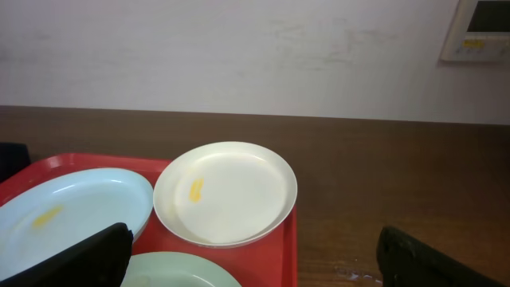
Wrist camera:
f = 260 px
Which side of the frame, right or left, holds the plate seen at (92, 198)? left
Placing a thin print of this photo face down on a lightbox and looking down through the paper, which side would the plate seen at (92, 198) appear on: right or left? right
